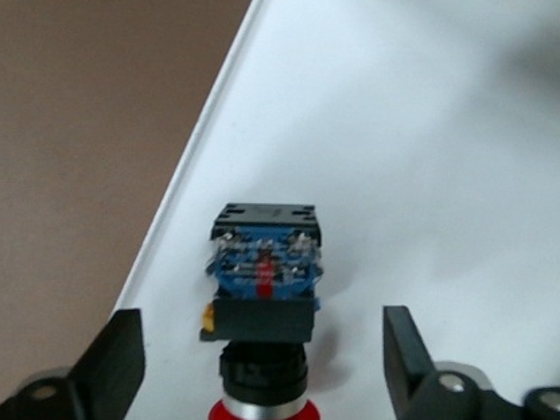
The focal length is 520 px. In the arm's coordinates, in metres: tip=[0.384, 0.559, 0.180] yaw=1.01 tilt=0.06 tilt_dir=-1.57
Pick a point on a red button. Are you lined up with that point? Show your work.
Red button: pixel (263, 275)
Where the gripper would land: (262, 324)
Gap right in the picture: about 0.000 m
Gap up in the picture: about 0.014 m
Picture right, in the arm's axes = (cos(yaw), sin(yaw)) = (cos(1.01), sin(1.01)) = (0.532, 0.847)
Picture up, in the arm's axes = (-sin(yaw), cos(yaw)) = (-0.847, 0.532)
Move = gap right * picture right + gap up * picture up = 0.000 * (0.532, 0.847) + 0.014 * (-0.847, 0.532) = (-0.012, 0.007) m
New position = tip + move = (0.384, 0.559) + (-0.012, 0.007) = (0.372, 0.566) m
Length of the move = sqrt((-0.012)^2 + 0.007^2) = 0.014 m
Lined up (within 0.02 m)? 0.014 < 0.02, so yes
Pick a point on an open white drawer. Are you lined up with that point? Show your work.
Open white drawer: pixel (508, 147)
Where the gripper would land: (262, 324)
Gap right in the picture: about 0.087 m
Gap up in the picture: about 0.050 m
Picture right, in the arm's axes = (cos(yaw), sin(yaw)) = (cos(1.01), sin(1.01)) = (0.532, 0.847)
Picture up, in the arm's axes = (-sin(yaw), cos(yaw)) = (-0.847, 0.532)
Move = gap right * picture right + gap up * picture up = 0.087 * (0.532, 0.847) + 0.050 * (-0.847, 0.532) = (0.004, 0.100) m
New position = tip + move = (0.384, 0.559) + (0.004, 0.100) = (0.388, 0.659) m
Length of the move = sqrt(0.004^2 + 0.100^2) = 0.100 m
Lined up (within 0.02 m)? 0.100 >= 0.02, so no
